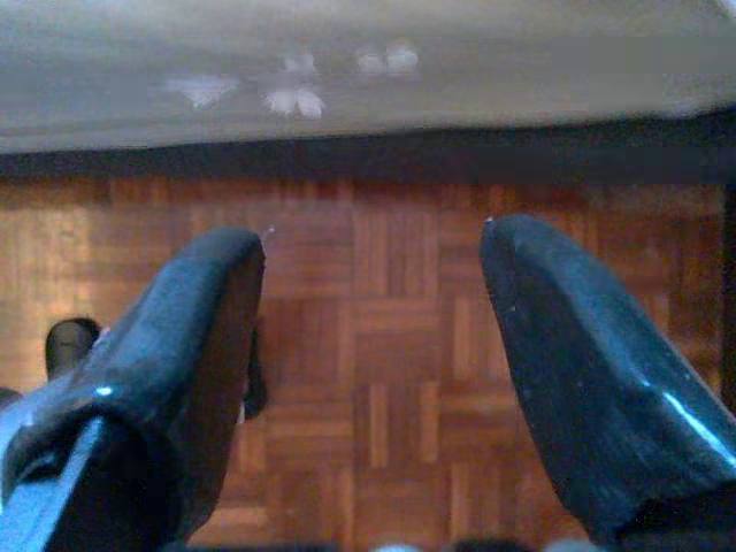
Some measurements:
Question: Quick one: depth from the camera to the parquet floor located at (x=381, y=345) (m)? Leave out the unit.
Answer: 0.69

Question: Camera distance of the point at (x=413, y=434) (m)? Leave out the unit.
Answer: 0.71

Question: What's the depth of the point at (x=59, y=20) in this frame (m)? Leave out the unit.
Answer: 0.26

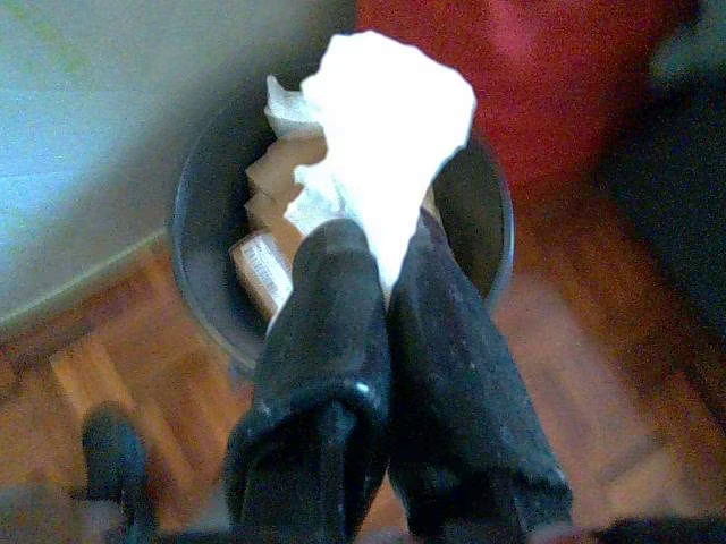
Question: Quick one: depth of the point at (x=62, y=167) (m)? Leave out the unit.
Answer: 0.38

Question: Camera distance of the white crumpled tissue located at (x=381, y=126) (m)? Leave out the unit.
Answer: 0.08

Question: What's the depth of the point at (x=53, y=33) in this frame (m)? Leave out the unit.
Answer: 0.28

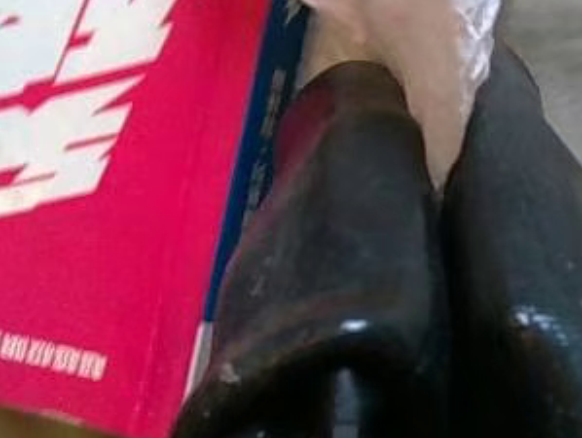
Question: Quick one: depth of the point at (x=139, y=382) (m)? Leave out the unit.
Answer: 0.11

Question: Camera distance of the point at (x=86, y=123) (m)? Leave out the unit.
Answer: 0.11

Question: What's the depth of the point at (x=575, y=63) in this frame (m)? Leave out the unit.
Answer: 0.10

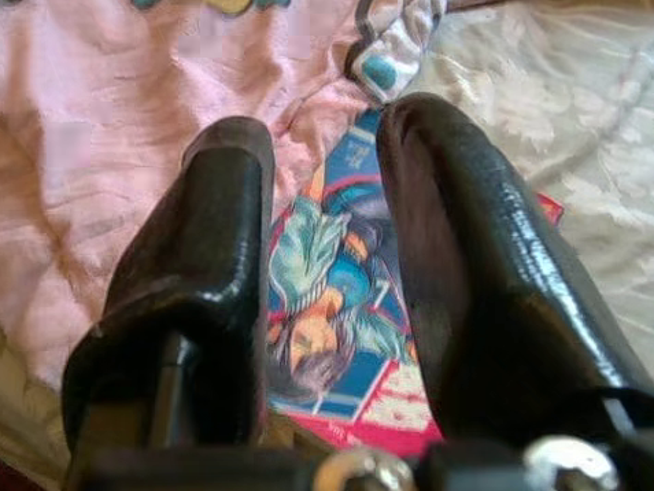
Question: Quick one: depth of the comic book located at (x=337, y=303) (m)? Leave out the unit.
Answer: 0.31

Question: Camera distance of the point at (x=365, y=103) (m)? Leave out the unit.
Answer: 0.39

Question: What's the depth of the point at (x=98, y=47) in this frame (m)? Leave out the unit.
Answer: 0.39

